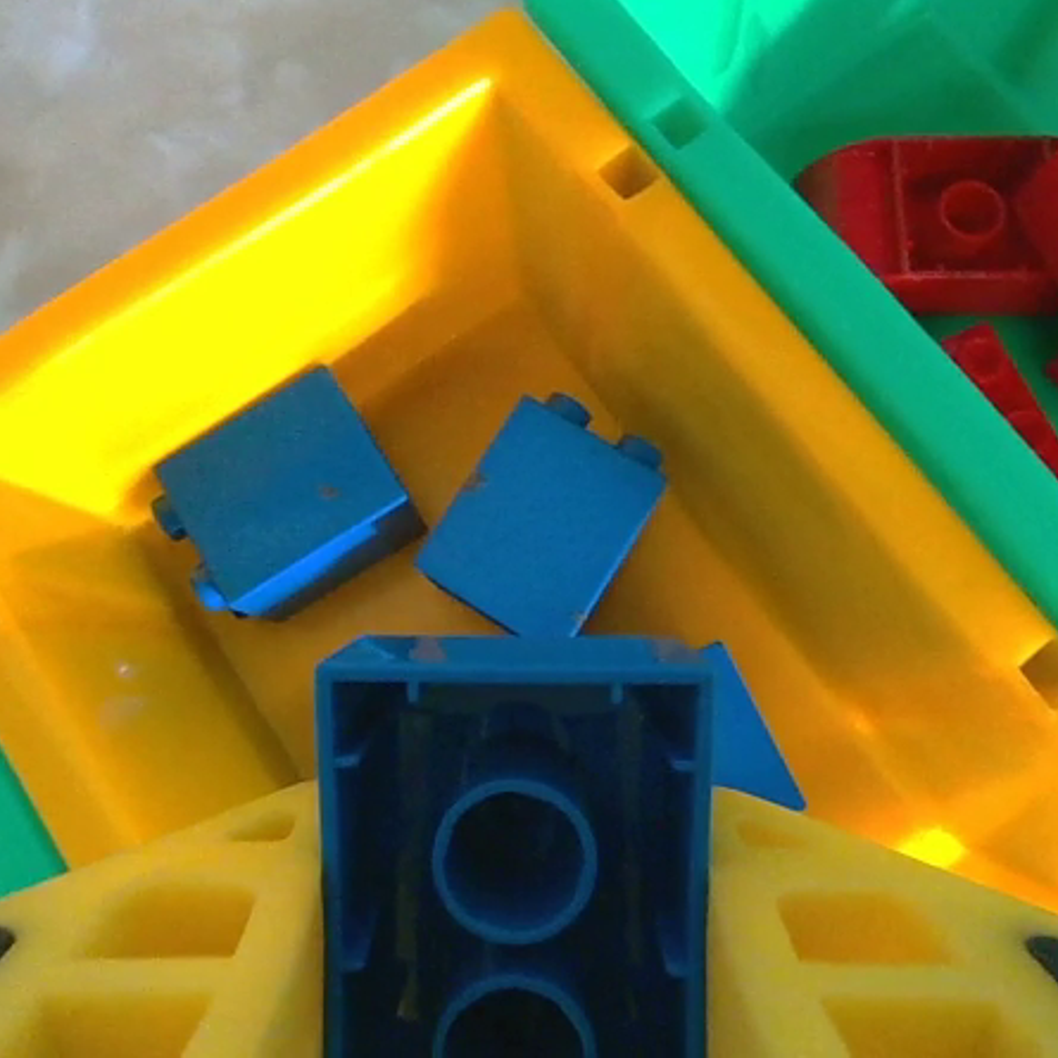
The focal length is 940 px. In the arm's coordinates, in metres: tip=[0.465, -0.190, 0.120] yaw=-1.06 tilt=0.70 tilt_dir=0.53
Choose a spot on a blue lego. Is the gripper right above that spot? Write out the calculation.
Blue lego: pixel (519, 821)
Where the gripper would land: (515, 836)
Error right in the image: about 0.001 m
Error up in the image: about 0.003 m
Image right, in the arm's axes = (cos(yaw), sin(yaw)) = (cos(-1.06), sin(-1.06)) = (0.489, -0.872)
Image up, in the arm's axes = (-sin(yaw), cos(yaw)) = (0.872, 0.489)
Move = error right * image right + error up * image up = 0.001 * (0.489, -0.872) + 0.003 * (0.872, 0.489) = (0.003, 0.001) m
Target = tip + move = (0.465, -0.190) + (0.003, 0.001) = (0.468, -0.189) m
Length of the move = sqrt(0.003^2 + 0.001^2) = 0.003 m
Lined up (within 0.02 m)? 0.003 < 0.02, so yes
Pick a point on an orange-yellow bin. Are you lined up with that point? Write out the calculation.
Orange-yellow bin: pixel (360, 181)
Where the gripper would land: (515, 836)
Error right in the image: about -0.024 m
Error up in the image: about 0.090 m
Image right, in the arm's axes = (cos(yaw), sin(yaw)) = (cos(-1.06), sin(-1.06)) = (0.489, -0.872)
Image up, in the arm's axes = (-sin(yaw), cos(yaw)) = (0.872, 0.489)
Move = error right * image right + error up * image up = -0.024 * (0.489, -0.872) + 0.090 * (0.872, 0.489) = (0.067, 0.065) m
Target = tip + move = (0.465, -0.190) + (0.067, 0.065) = (0.532, -0.125) m
Length of the move = sqrt(0.067^2 + 0.065^2) = 0.093 m
Lined up (within 0.02 m)? 0.093 >= 0.02, so no
